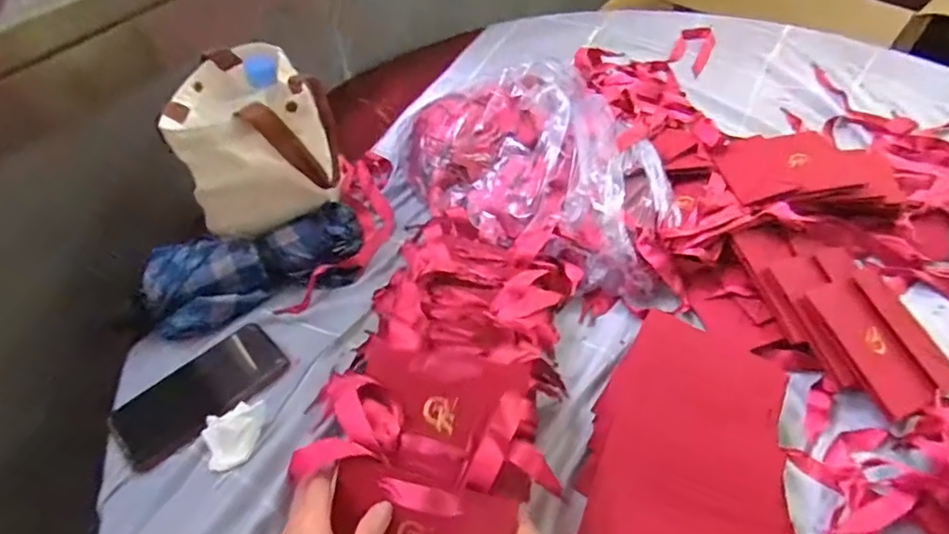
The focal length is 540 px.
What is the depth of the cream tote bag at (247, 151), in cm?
62.2
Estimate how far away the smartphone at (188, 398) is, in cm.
55.2
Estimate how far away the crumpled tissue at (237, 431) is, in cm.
51.0
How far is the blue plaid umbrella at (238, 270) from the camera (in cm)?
62.1
